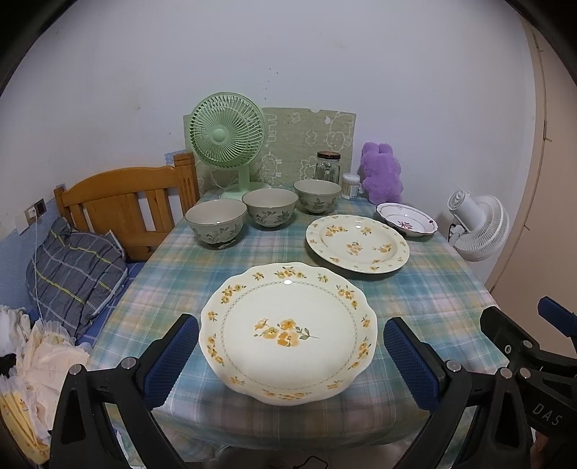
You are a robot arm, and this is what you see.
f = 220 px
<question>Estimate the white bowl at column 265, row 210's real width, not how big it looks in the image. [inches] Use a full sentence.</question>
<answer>A gripper closing on the white bowl at column 265, row 210 needs an opening of about 4 in.</answer>
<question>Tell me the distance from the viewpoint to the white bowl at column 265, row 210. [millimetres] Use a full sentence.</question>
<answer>Along the camera's viewing axis, the white bowl at column 265, row 210 is 437 mm out.</answer>
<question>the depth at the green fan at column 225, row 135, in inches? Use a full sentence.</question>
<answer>The green fan at column 225, row 135 has a depth from the camera of 18 in.</answer>
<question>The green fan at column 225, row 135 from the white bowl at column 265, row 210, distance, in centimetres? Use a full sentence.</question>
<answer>Going straight from the green fan at column 225, row 135 to the white bowl at column 265, row 210 covers 22 cm.</answer>
